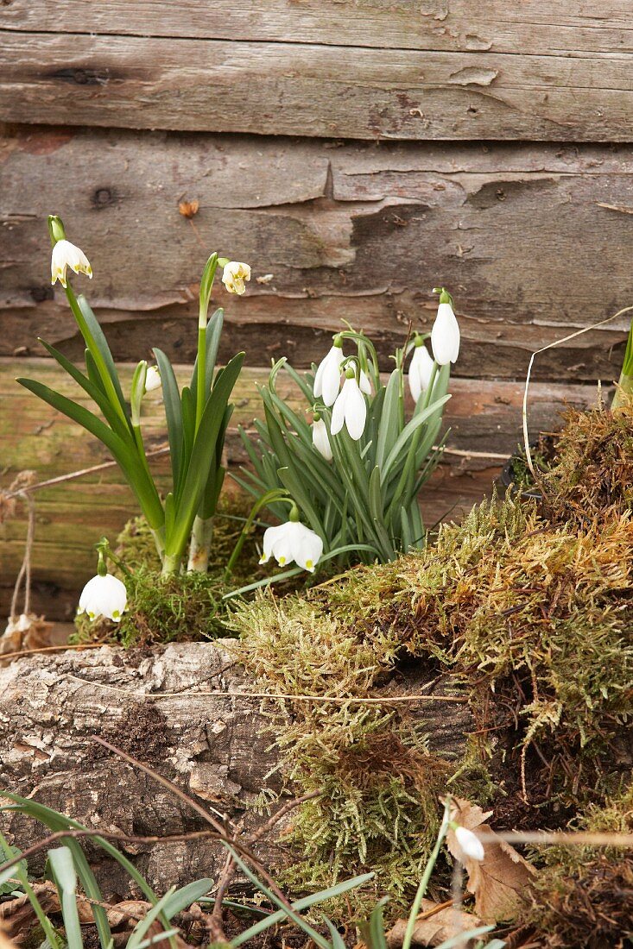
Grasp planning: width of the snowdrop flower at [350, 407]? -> 12 mm
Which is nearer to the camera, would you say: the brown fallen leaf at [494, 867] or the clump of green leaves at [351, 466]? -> the brown fallen leaf
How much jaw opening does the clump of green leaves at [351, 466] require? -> 78 mm
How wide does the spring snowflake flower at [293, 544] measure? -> 23 mm
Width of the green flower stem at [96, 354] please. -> 3 mm
